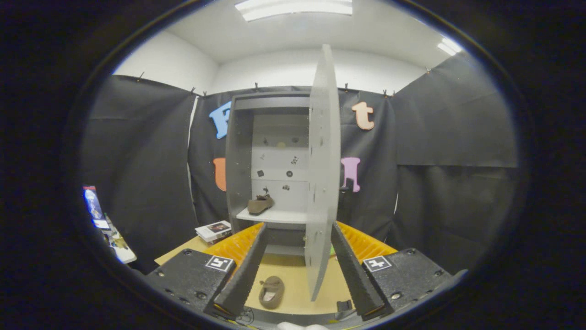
* **the surface at (358, 92) or the cabinet at (240, 151) in front:** The cabinet at (240, 151).
* **lens-to-surface at (382, 107) distance:** 101.9 cm.
* **camera-nearest of the surface at (271, 258) and the surface at (406, 177):** The surface at (271, 258).
